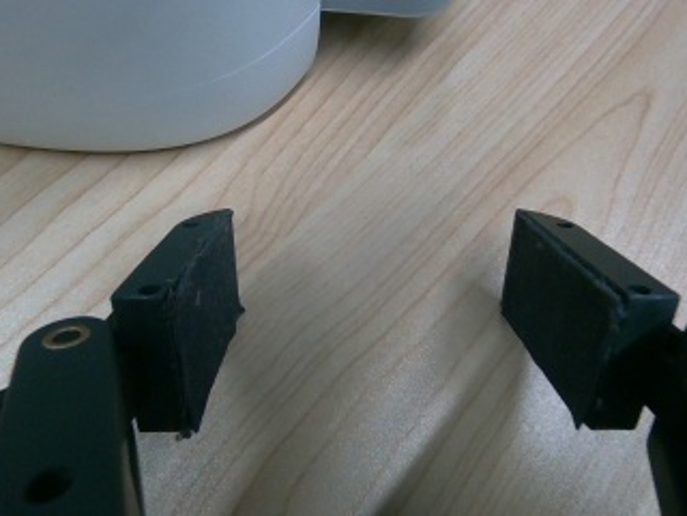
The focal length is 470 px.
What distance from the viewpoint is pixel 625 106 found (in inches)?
5.27

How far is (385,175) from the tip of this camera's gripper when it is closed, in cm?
2.6

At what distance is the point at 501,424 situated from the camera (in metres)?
0.10

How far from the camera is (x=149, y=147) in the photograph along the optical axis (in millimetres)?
119

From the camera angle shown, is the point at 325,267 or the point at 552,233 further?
the point at 325,267

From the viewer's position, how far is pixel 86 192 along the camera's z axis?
11.8 centimetres

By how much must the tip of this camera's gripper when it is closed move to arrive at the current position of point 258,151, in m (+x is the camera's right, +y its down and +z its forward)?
(-0.032, -0.030, 0.013)

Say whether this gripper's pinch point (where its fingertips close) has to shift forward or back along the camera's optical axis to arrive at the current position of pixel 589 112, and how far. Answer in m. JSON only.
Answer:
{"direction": "forward", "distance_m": 0.021}

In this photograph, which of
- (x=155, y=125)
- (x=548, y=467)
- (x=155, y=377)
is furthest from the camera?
(x=155, y=125)

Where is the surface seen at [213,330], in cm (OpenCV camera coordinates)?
(-2.3, 1.3, 8.3)

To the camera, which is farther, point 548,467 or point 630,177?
point 630,177

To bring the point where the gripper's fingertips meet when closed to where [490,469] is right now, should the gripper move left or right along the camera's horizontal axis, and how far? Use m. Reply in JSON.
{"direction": "right", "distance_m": 0.019}

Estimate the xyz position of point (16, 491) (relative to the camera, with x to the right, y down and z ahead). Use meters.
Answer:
(-0.031, 0.022, 0.044)

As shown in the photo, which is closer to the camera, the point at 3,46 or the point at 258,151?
the point at 3,46

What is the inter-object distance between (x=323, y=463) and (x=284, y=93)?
0.09 meters

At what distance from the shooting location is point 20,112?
109mm

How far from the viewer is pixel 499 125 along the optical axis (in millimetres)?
130

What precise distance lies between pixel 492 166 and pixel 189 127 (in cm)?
7.9

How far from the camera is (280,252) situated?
0.11 m

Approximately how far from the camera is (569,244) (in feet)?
0.25

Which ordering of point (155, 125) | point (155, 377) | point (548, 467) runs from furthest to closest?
point (155, 125) → point (548, 467) → point (155, 377)

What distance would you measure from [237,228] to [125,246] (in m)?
0.03

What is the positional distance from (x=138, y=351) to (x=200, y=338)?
1.1 cm

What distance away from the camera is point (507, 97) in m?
0.13

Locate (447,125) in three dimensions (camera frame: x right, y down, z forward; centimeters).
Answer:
(2.9, -3.7, 12.9)

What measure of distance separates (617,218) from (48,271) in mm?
139

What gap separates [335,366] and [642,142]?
10.5 cm
